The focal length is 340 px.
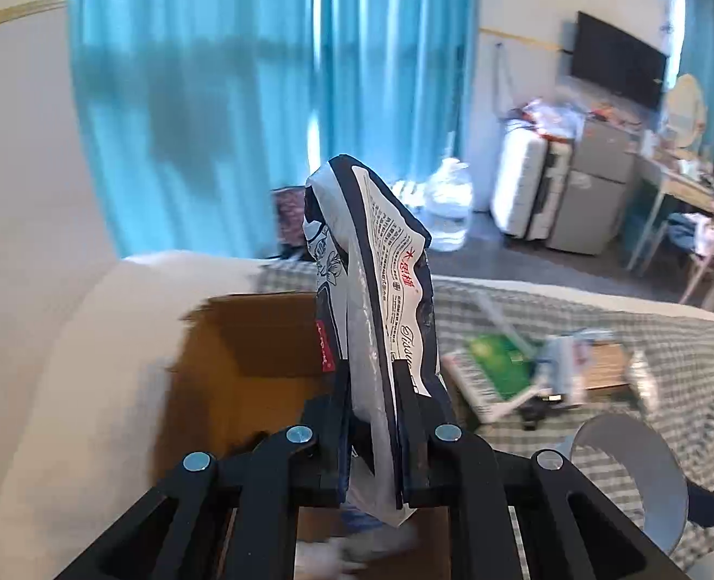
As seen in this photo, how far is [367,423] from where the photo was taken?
8.9 centimetres

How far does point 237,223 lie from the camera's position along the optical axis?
1110mm

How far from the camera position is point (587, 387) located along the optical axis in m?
0.35

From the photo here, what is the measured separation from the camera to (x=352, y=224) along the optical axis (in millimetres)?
101

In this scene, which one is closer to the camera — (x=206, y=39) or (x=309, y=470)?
(x=309, y=470)

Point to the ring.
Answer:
[627,472]

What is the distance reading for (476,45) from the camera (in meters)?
1.36

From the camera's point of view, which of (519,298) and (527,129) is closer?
(519,298)

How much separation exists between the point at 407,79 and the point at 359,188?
191.0 centimetres

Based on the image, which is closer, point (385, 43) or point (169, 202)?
point (169, 202)

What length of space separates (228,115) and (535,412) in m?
1.13

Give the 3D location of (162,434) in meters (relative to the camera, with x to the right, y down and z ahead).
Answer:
(-0.149, 0.110, 0.208)

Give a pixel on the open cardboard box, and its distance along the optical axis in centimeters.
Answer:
[252, 336], 33.7 centimeters

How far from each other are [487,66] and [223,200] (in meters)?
1.53

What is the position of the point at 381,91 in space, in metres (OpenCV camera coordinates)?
(0.132, -1.140, 1.681)

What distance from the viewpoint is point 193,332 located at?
0.28 metres

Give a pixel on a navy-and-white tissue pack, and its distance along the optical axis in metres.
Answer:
(383,281), 0.103 metres

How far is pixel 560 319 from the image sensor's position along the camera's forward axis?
1.458ft

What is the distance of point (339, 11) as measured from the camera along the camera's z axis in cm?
137.2

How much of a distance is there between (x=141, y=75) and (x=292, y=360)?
70.8 cm
